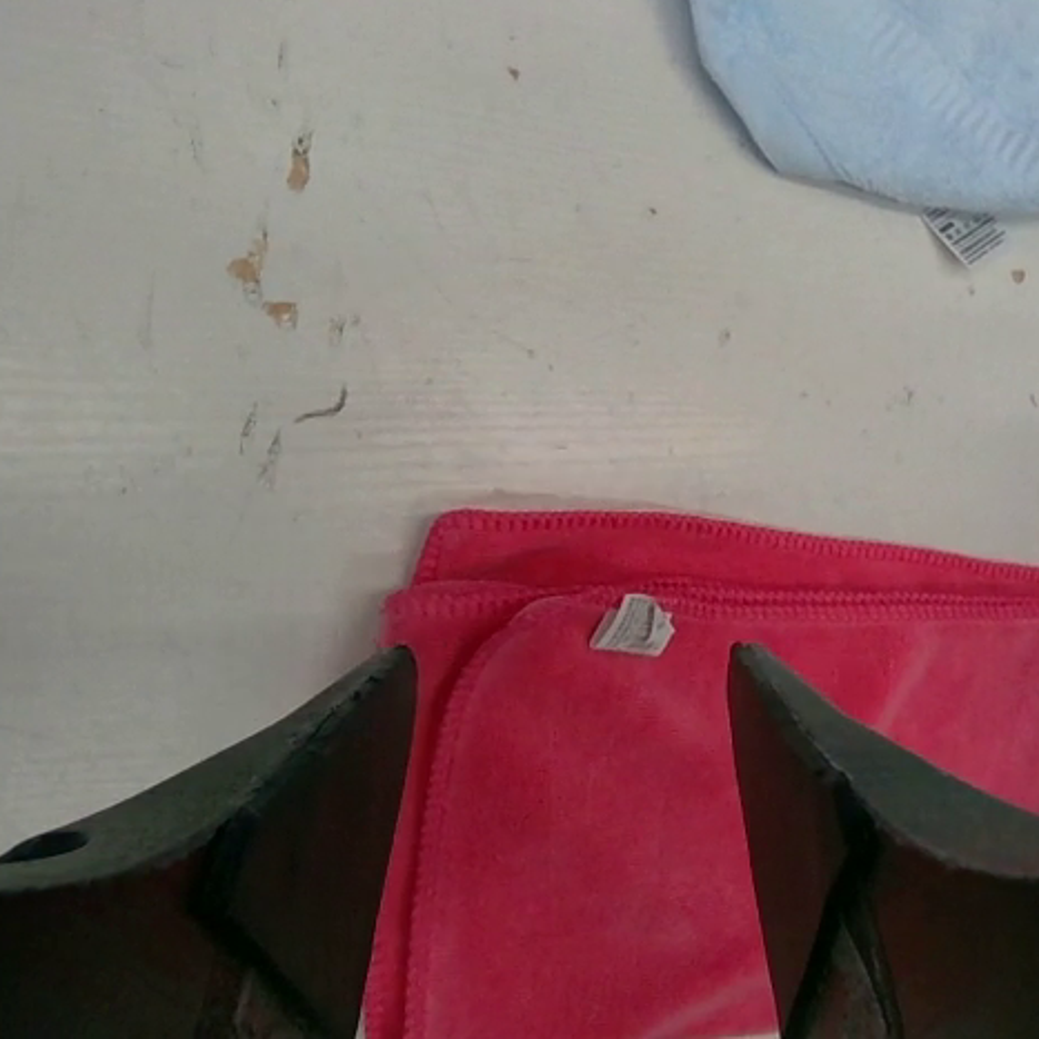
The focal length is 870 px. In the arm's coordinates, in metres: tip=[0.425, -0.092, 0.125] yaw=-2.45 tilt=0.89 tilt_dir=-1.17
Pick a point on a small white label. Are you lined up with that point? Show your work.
Small white label: at (639, 628)
Going straight down, the gripper lands at: (474, 601)
Gap right in the image ~ 0.047 m
Gap up in the image ~ -0.009 m
Image right, in the arm's axes = (cos(yaw), sin(yaw)) = (cos(-2.45), sin(-2.45)) = (-0.770, -0.638)
Image up, in the arm's axes = (-sin(yaw), cos(yaw)) = (0.638, -0.770)
Move = gap right * image right + gap up * image up = 0.047 * (-0.770, -0.638) + (-0.009) * (0.638, -0.770) = (-0.042, -0.023) m
Goal = tip + move = (0.425, -0.092) + (-0.042, -0.023) = (0.383, -0.115) m
Distance to move = sqrt((-0.042)**2 + (-0.023)**2) = 0.048 m
Lined up (within 0.02 m)? 0.048 >= 0.02, so no
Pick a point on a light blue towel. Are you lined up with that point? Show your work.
Light blue towel: at (991, 92)
Going straight down, the gripper lands at: (474, 601)
Gap right in the image ~ 0.185 m
Gap up in the image ~ 0.174 m
Image right, in the arm's axes = (cos(yaw), sin(yaw)) = (cos(-2.45), sin(-2.45)) = (-0.770, -0.638)
Image up, in the arm's axes = (-sin(yaw), cos(yaw)) = (0.638, -0.770)
Move = gap right * image right + gap up * image up = 0.185 * (-0.770, -0.638) + 0.174 * (0.638, -0.770) = (-0.031, -0.252) m
Goal = tip + move = (0.425, -0.092) + (-0.031, -0.252) = (0.394, -0.344) m
Distance to move = sqrt((-0.031)**2 + (-0.252)**2) = 0.254 m
Lined up (within 0.02 m)? 0.254 >= 0.02, so no
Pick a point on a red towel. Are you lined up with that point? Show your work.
Red towel: at (570, 899)
Going straight down, the gripper lands at: (474, 601)
Gap right in the image ~ 0.031 m
Gap up in the image ~ -0.090 m
Image right, in the arm's axes = (cos(yaw), sin(yaw)) = (cos(-2.45), sin(-2.45)) = (-0.770, -0.638)
Image up, in the arm's axes = (-sin(yaw), cos(yaw)) = (0.638, -0.770)
Move = gap right * image right + gap up * image up = 0.031 * (-0.770, -0.638) + (-0.090) * (0.638, -0.770) = (-0.081, 0.050) m
Goal = tip + move = (0.425, -0.092) + (-0.081, 0.050) = (0.344, -0.042) m
Distance to move = sqrt((-0.081)**2 + 0.050**2) = 0.095 m
Lined up (within 0.02 m)? 0.095 >= 0.02, so no
